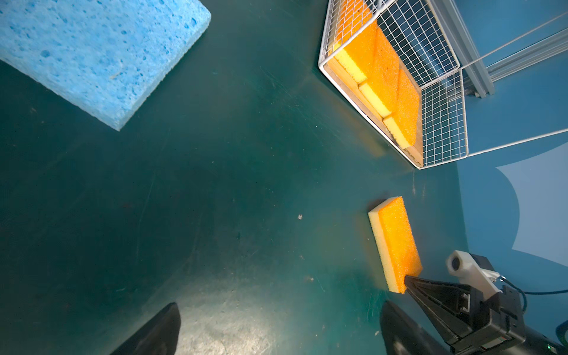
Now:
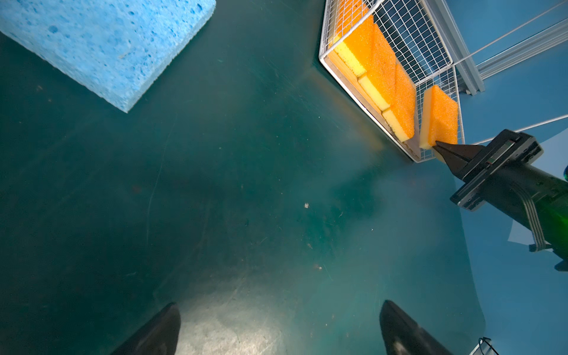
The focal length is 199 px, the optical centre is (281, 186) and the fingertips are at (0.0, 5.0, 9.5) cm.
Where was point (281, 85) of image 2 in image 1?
[277, 95]
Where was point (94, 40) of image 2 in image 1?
[86, 62]
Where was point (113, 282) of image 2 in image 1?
[103, 297]
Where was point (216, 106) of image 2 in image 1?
[209, 120]
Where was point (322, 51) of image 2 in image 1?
[321, 58]
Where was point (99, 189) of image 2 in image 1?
[91, 208]
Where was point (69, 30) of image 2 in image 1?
[61, 53]
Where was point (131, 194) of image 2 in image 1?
[122, 211]
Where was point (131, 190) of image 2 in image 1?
[122, 207]
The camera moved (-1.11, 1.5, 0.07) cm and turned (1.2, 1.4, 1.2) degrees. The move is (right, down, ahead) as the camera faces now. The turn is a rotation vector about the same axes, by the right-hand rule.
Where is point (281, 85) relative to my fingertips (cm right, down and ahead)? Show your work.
In image 1: (277, 95)
Lens distortion: small
Without the rotation = (277, 95) rotated by (-1.2, -1.4, -1.2) degrees = (270, 100)
Disparity in y = 100 − 85 = 15 px
Pixels from centre = 100 − 186 = -86 px
Depth = (focal length × move down − pixels from centre × move ahead) / disparity = (199 × 1.5 − (-86) × 0.07) / 15 = (298.5 − (-6.02)) / 15 = 304.52 / 15 = 20.3 cm
Right of the camera ≈ 0.0 cm
Down from the camera ≈ -9.7 cm
Offset = (right, down, depth) − fingertips = (0.0, -9.7, 20.3) − (0.0, 5.0, 9.5) = (0.0, -14.7, 10.8) cm
Between the fingers? no
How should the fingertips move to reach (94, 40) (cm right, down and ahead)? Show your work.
In image 1: (86, 62)
Lens distortion: small
Without the rotation = (86, 62) rotated by (-1.2, -1.4, -1.2) degrees = (76, 69)
Disparity in y = 69 − 40 = 29 px
Pixels from centre = 69 − 186 = -117 px
Depth = (focal length × move down − pixels from centre × move ahead) / disparity = (199 × 1.5 − (-117) × 0.07) / 29 = (298.5 − (-8.19)) / 29 = 306.69 / 29 = 10.6 cm
Right of the camera ≈ -10.0 cm
Down from the camera ≈ -7.3 cm
Offset = (right, down, depth) − fingertips = (-10.0, -7.3, 10.6) − (0.0, 5.0, 9.5) = (-10.0, -12.3, 1.1) cm
Between the fingers? no
